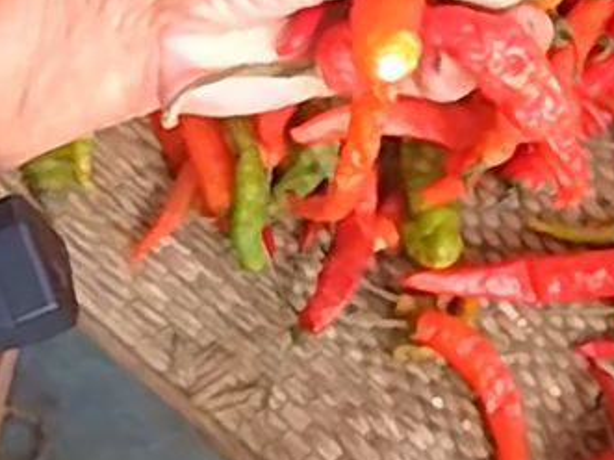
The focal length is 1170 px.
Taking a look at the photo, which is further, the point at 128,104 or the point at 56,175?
the point at 56,175

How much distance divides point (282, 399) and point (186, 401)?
0.03 metres

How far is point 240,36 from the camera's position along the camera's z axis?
291 mm

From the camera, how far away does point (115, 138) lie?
0.45 metres

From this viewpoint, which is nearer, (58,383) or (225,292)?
(225,292)

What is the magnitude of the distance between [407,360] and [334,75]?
6.85 inches

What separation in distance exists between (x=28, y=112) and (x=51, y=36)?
0.02 meters

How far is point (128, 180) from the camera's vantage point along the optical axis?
43.8 centimetres

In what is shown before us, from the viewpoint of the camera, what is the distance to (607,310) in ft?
1.47

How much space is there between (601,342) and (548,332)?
20mm

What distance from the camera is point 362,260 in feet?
1.37

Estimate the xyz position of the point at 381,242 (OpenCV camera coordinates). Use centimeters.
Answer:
(2.8, 0.5, 44.0)

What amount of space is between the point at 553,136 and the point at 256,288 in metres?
0.17

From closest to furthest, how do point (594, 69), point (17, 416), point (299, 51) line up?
point (299, 51) < point (594, 69) < point (17, 416)

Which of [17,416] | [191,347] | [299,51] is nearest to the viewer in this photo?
[299,51]

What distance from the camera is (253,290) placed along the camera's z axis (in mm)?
431

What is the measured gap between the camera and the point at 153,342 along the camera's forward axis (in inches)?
16.03

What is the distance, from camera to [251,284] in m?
0.43

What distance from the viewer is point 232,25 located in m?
0.28

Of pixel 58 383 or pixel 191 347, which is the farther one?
pixel 58 383

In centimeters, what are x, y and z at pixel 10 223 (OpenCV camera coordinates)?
(-7.1, -0.2, 27.8)

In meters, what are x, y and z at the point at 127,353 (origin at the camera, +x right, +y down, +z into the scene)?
(-0.063, 0.043, 0.409)

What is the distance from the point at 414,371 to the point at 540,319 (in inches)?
2.13
